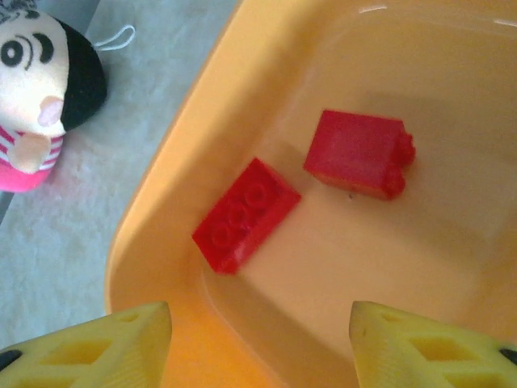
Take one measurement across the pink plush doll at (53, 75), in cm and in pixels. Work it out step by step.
True size: about 14.0 cm
Opposite edges: (53, 18), (53, 166)
Apparent size = 166 - 18 = 148 px
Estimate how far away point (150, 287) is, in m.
0.181
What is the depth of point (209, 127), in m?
0.176
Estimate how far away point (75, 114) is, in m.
0.292
